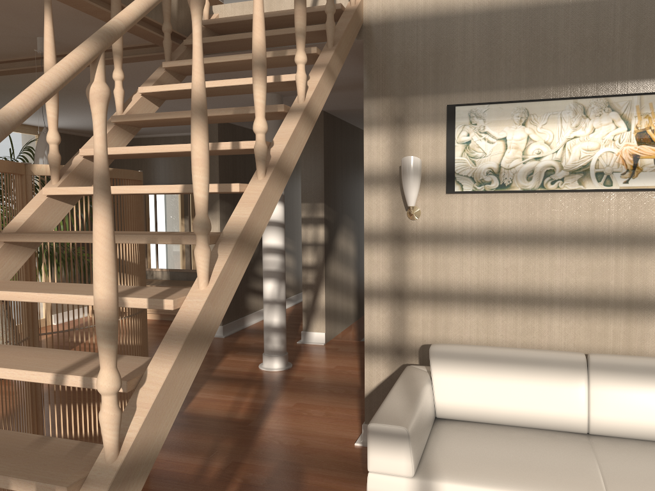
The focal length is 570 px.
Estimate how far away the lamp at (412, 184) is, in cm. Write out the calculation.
Endpoints: (411, 155), (411, 220)
Physical span ≈ 36.0 cm
Apparent span = 220 − 155 = 65 px
Distance = focal length × physical span / apparent span = 570 × 36.0 / 65 = 315.7 cm
